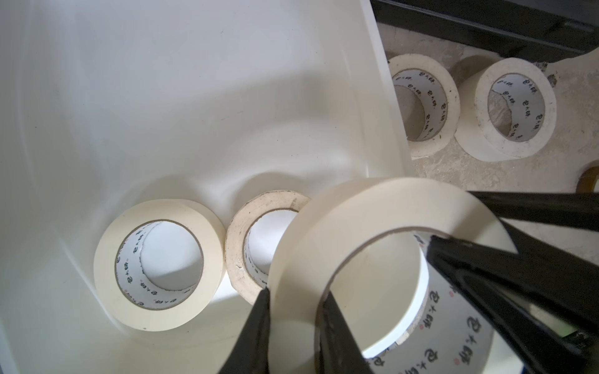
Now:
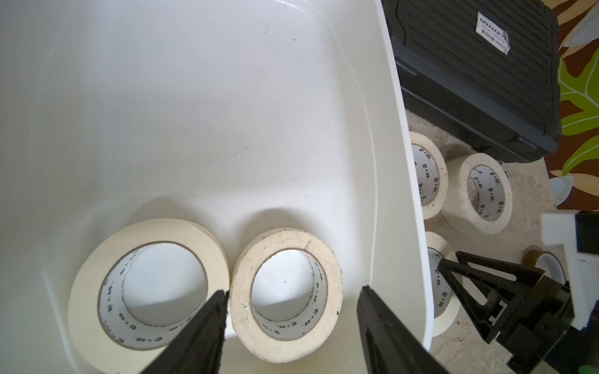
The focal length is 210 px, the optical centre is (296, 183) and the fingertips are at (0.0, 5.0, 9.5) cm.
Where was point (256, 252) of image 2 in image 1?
[242, 218]
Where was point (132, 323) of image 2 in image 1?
[154, 289]
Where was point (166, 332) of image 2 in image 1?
[181, 294]
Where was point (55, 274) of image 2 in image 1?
[79, 258]
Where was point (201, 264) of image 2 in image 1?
[193, 236]
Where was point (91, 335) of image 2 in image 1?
[118, 302]
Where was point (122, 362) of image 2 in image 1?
[146, 320]
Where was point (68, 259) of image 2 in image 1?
[88, 245]
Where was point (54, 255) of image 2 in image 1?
[74, 243]
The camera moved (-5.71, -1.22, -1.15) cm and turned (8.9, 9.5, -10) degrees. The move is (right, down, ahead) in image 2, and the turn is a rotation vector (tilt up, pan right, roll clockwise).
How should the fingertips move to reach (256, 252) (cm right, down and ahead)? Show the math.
Match in image 1: (242, 218)
Lens distortion: small
Corrected for the turn = (242, 218) rotated by (-8.9, -9.5, 10) degrees = (191, 242)
Disparity in x = 191 − 256 = -65 px
Pixels from centre = 191 − 296 = -105 px
Depth = (focal length × move right − pixels from centre × move ahead) / disparity = (210 × (-5.71) − (-105) × (-1.15)) / (-65) = (-1199.1 − 120.75) / (-65) = -1319.85 / (-65) = 20.3 cm
Right of the camera ≈ -3.9 cm
Down from the camera ≈ 6.3 cm
Offset = (right, down, depth) − fingertips = (-3.9, 6.3, 20.3) − (0.0, 5.0, 9.5) = (-3.9, 1.3, 10.8) cm
Between the fingers? no
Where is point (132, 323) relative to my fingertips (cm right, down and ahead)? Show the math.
Match in image 1: (154, 289)
Lens distortion: small
Corrected for the turn = (154, 289) rotated by (-8.9, -9.5, 10) degrees = (52, 317)
Disparity in x = 52 − 132 = -80 px
Pixels from centre = 52 − 296 = -244 px
Depth = (focal length × move right − pixels from centre × move ahead) / disparity = (210 × (-5.71) − (-244) × (-1.15)) / (-80) = (-1199.1 − 280.6) / (-80) = -1479.7 / (-80) = 18.5 cm
Right of the camera ≈ -14.5 cm
Down from the camera ≈ 11.5 cm
Offset = (right, down, depth) − fingertips = (-14.5, 11.5, 18.5) − (0.0, 5.0, 9.5) = (-14.5, 6.5, 9.0) cm
Between the fingers? no
